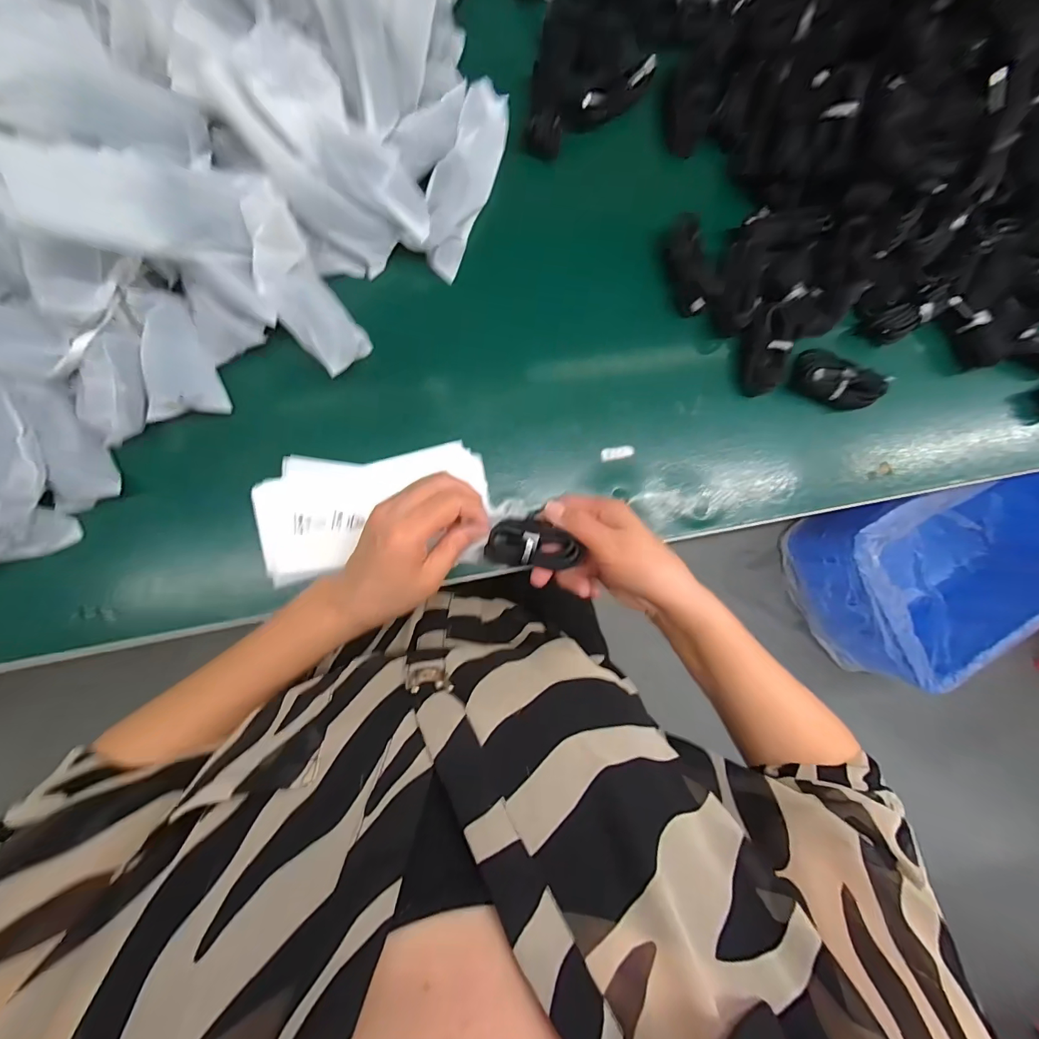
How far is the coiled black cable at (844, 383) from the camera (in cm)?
40.8
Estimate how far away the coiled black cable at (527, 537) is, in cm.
33.8
